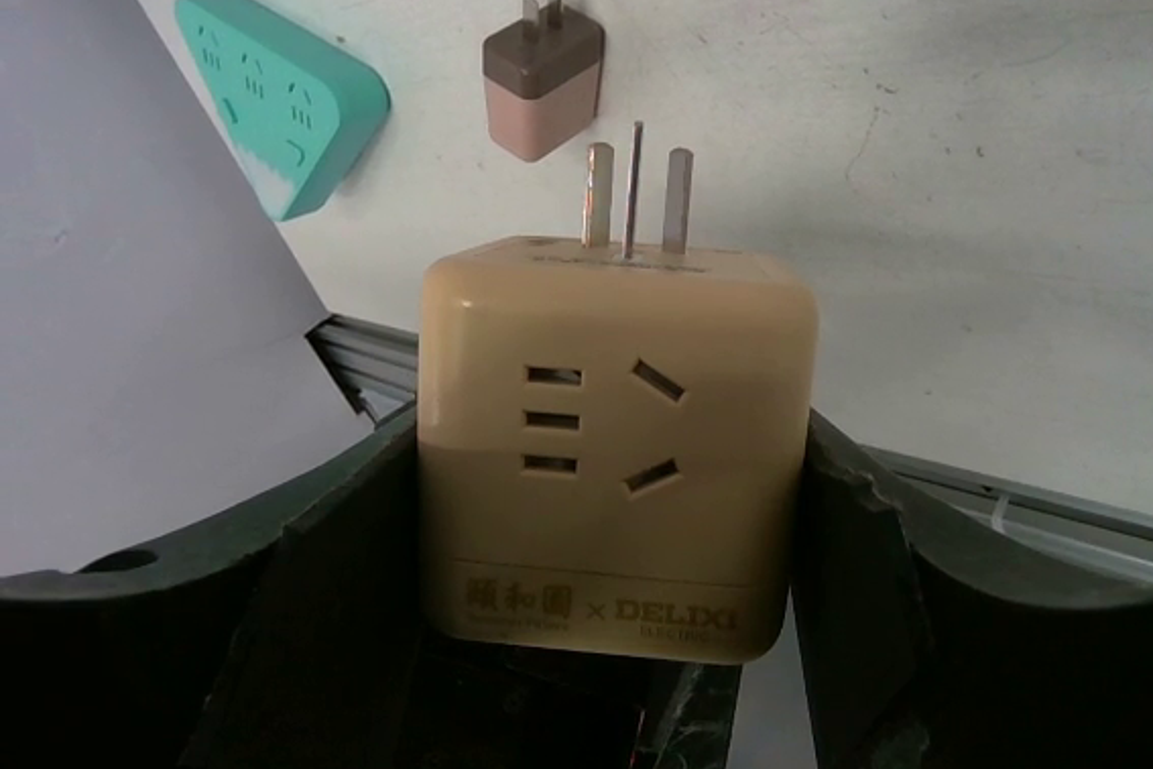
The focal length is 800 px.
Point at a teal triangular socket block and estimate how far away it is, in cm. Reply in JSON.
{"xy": [299, 106], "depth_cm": 41.8}
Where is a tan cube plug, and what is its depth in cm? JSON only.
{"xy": [617, 391], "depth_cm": 11.0}
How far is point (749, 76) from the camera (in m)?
0.27
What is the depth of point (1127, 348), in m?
0.24
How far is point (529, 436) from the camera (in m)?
0.11
